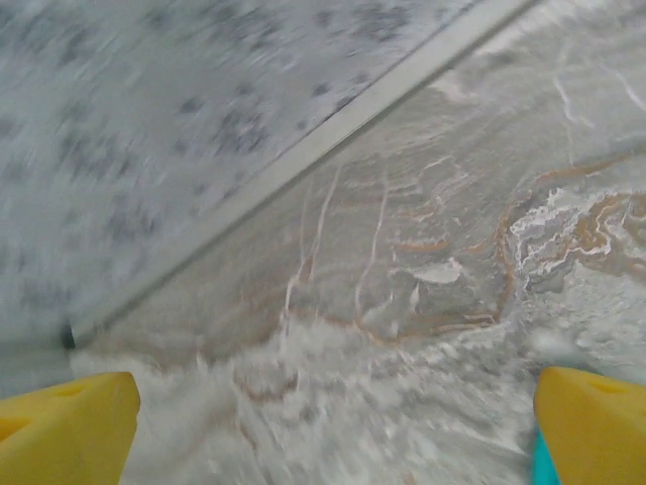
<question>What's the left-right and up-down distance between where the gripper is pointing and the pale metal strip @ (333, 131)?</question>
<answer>0 in to the right, 1 in up</answer>
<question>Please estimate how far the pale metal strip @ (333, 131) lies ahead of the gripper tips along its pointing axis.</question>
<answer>8 in</answer>
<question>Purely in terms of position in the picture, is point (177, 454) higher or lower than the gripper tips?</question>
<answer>lower</answer>
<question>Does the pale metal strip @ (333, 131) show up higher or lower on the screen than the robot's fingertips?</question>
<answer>higher</answer>
